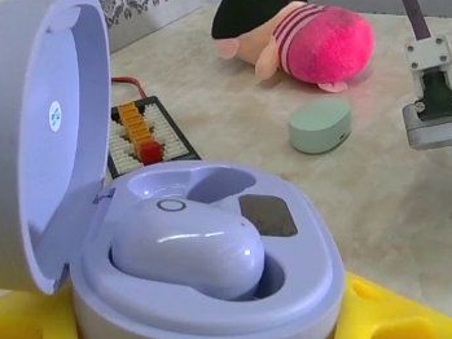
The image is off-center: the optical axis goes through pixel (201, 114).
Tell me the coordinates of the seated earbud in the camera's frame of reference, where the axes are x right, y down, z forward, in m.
(0.000, 0.018, 0.068)
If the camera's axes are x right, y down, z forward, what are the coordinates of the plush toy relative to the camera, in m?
(0.069, -0.090, 0.521)
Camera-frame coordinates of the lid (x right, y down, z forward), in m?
(-0.024, 0.015, 0.062)
